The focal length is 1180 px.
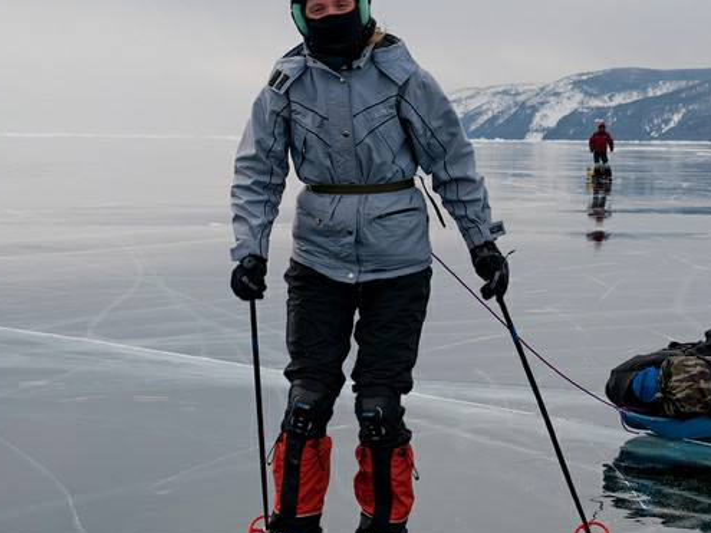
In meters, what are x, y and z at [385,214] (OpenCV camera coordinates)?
(0.10, -0.17, 4.02)

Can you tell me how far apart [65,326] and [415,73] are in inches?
206

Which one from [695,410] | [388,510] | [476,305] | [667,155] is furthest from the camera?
[667,155]

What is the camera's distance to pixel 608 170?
98.1 feet

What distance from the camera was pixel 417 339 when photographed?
4.16 metres

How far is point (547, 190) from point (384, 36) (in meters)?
25.8

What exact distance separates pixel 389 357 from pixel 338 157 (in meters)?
0.70

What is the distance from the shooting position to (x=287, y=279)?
4.22 m

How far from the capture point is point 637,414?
5963 mm

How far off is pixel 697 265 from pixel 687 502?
26.5ft

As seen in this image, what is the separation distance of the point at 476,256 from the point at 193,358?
3600 mm

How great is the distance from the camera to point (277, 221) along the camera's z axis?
62.0 feet

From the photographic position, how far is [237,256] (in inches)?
159

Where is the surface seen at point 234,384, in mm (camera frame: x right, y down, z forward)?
(-687, 671, 6703)

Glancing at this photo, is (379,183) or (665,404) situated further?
(665,404)

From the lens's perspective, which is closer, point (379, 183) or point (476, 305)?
point (379, 183)

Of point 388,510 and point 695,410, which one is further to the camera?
point 695,410

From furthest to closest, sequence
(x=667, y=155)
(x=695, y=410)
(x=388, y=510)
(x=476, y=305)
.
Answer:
(x=667, y=155), (x=476, y=305), (x=695, y=410), (x=388, y=510)

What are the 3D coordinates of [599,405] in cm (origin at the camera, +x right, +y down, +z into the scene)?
(130, 75, 640)

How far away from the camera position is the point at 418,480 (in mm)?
4879

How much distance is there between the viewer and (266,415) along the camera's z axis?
6.01 metres

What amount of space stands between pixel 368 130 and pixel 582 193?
80.5 feet

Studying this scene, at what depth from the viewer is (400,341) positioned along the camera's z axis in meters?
4.04
